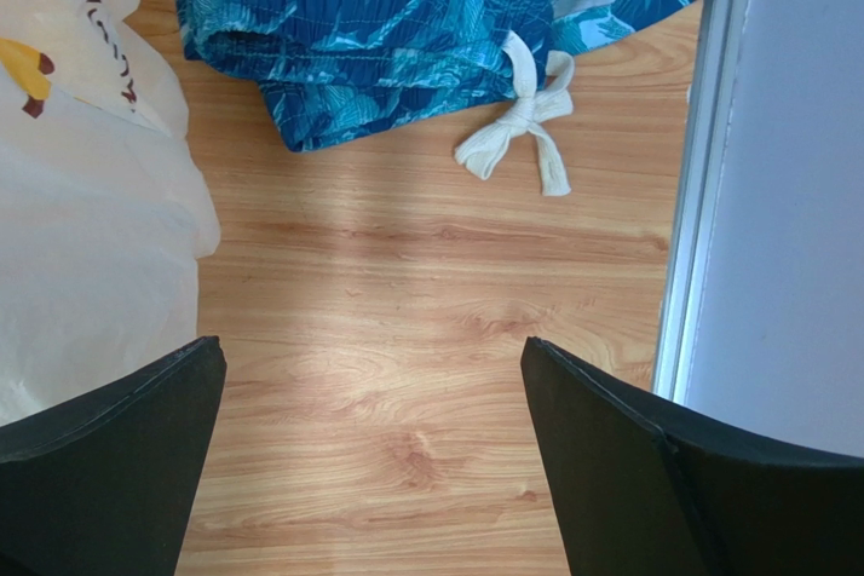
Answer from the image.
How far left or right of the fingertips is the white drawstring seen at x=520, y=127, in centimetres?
Right: 8 cm.
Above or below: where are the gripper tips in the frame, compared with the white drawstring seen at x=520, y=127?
Below.
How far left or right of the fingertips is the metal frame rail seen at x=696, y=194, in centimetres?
Right: 21 cm.
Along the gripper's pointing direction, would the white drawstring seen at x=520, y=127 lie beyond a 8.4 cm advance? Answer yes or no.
Yes.
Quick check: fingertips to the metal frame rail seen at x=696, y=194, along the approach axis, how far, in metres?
0.18 m.
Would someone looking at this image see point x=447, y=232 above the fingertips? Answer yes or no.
Yes.
